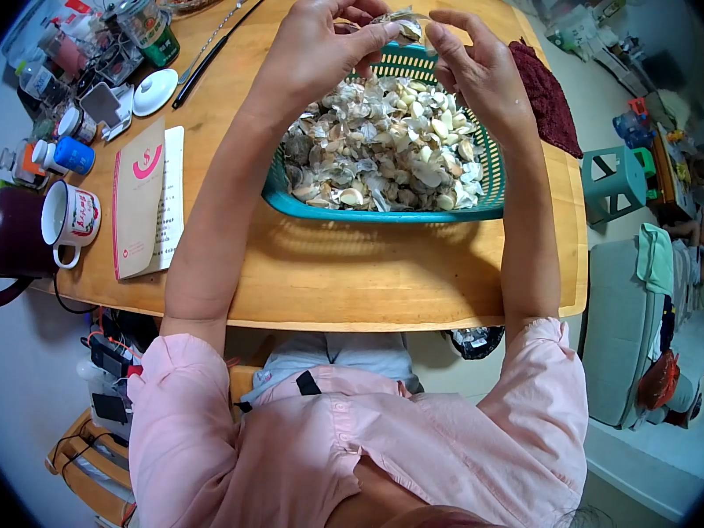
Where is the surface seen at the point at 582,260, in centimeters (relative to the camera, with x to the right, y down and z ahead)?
(41.8, -0.3, 36.1)

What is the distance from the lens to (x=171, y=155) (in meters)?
0.295

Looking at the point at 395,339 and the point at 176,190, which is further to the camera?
the point at 395,339

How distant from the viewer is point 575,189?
0.361 metres

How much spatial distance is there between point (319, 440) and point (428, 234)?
0.918ft

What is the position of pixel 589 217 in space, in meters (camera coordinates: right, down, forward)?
(1.414, -0.264, 1.128)

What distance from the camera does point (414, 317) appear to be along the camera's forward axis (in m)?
0.332

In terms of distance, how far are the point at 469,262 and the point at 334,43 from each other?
0.996 ft

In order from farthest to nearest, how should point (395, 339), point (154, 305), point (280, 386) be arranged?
point (395, 339) > point (280, 386) > point (154, 305)

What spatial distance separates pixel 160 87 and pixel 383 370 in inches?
25.12

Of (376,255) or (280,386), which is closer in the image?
(376,255)

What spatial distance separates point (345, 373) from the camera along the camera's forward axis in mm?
449

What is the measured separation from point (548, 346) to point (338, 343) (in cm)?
36.0

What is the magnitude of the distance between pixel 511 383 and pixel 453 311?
12.5cm

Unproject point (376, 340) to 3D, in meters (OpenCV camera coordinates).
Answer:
(0.044, 0.141, 0.489)

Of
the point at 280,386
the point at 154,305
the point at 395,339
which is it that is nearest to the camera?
the point at 154,305

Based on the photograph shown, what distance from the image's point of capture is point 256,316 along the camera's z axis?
319mm

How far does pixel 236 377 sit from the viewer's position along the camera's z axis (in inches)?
23.82

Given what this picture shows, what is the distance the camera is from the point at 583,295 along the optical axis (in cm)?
36.2

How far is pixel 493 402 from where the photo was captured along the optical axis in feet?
0.790

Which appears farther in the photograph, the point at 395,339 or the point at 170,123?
the point at 395,339

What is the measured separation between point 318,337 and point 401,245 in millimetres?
300

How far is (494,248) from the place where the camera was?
13.47 inches
